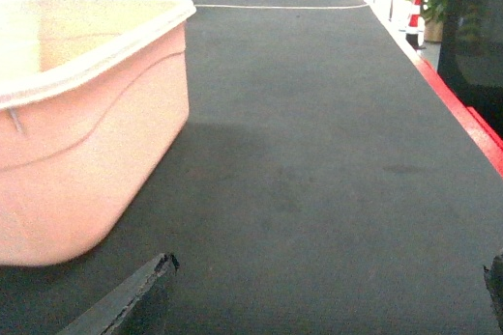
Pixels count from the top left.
Horizontal alignment with the box at column 82, row 79 requires moving which way, left or right? left
The box at column 82, row 79 — how far ahead of the fingertips along the approach axis in millimeters? 143 mm
